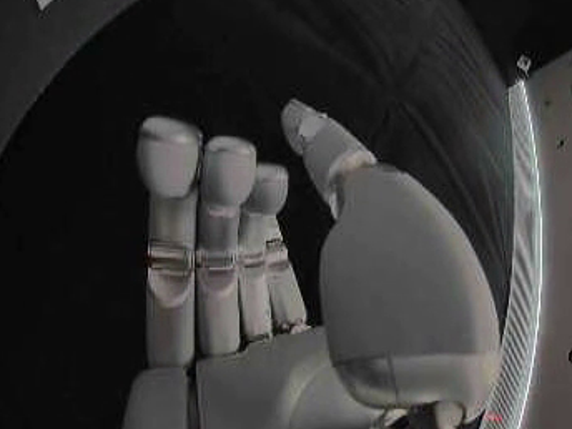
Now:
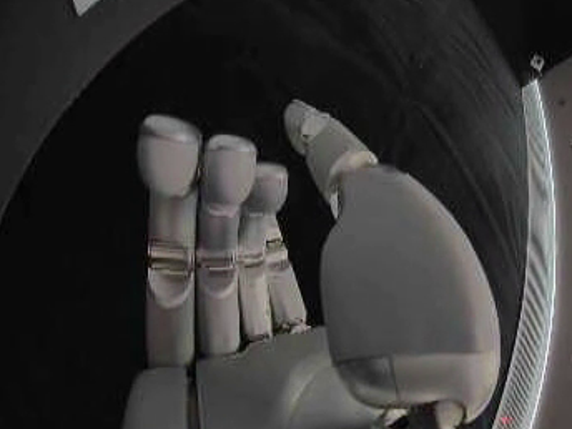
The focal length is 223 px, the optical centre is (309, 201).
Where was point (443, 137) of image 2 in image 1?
[428, 136]
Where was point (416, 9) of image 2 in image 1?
[403, 8]
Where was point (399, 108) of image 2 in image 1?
[384, 107]
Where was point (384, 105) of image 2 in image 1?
[369, 103]
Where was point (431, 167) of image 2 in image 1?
[416, 166]
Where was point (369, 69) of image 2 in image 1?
[354, 66]
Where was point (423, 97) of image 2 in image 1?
[408, 96]
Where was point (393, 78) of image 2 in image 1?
[378, 77]
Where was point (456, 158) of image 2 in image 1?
[442, 158]
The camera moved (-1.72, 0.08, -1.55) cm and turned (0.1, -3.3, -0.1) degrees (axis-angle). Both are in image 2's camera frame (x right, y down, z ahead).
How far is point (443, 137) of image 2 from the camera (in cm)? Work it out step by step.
In image 1: (428, 136)
Lens distortion: too large to triangulate
Depth by eye: about 99.1 cm
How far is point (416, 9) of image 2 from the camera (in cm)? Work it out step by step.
In image 1: (403, 8)
Lens distortion: too large to triangulate
Depth by eye: about 110.7 cm
